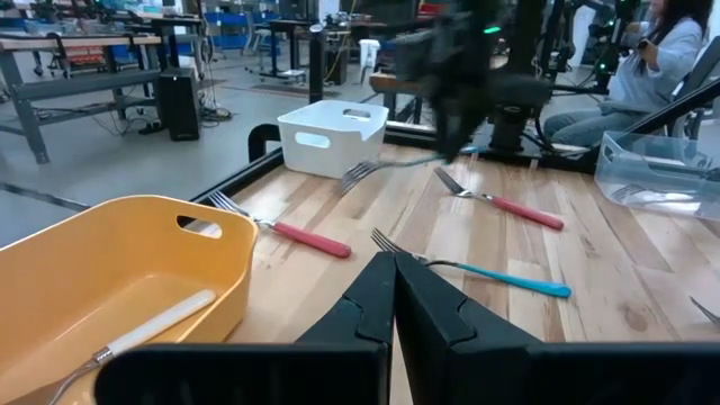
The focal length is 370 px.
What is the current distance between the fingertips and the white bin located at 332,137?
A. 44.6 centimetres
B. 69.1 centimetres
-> A
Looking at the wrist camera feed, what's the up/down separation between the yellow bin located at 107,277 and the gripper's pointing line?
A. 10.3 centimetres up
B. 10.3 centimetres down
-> B
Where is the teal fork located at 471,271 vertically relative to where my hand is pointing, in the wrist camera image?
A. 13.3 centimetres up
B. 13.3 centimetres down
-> B
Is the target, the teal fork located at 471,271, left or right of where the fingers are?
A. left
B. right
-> B
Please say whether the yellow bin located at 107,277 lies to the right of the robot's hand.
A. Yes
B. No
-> B
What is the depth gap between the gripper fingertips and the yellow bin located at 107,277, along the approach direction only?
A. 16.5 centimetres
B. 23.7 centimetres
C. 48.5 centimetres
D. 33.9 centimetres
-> A
